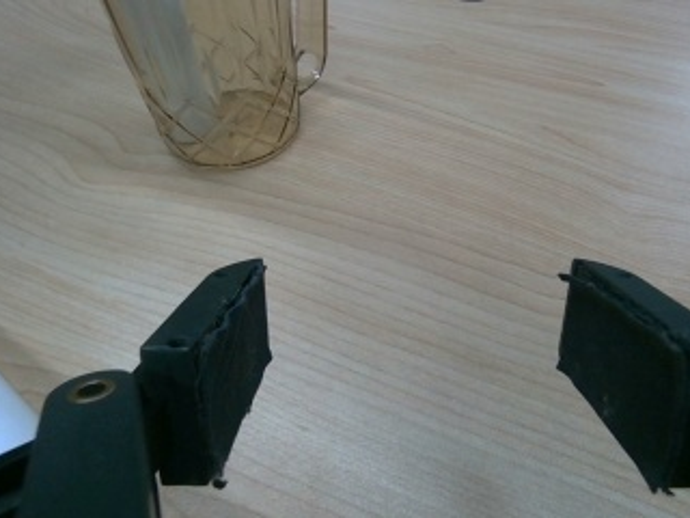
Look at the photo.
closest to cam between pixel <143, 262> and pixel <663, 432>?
pixel <663, 432>
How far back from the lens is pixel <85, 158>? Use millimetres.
239 mm
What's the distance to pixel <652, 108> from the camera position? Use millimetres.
248 mm
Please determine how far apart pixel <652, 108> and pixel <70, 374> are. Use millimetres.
304 mm
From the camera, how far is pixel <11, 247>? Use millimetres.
205 mm
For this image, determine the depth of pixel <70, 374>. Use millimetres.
167 mm
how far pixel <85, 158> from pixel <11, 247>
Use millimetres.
58 mm
